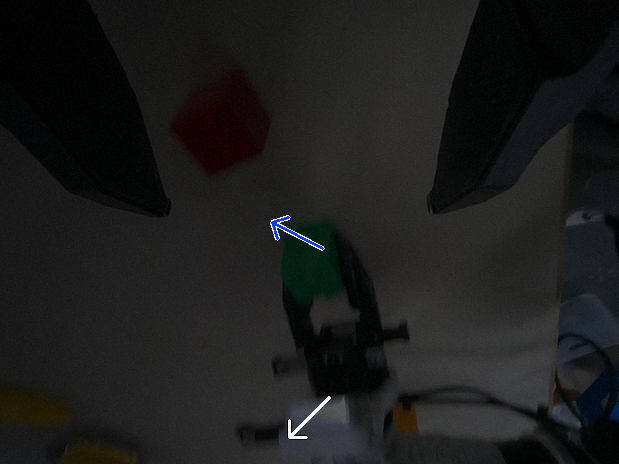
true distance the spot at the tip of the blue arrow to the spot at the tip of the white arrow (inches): 5.1
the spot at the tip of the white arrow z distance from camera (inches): 7.7
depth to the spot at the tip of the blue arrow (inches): 10.1
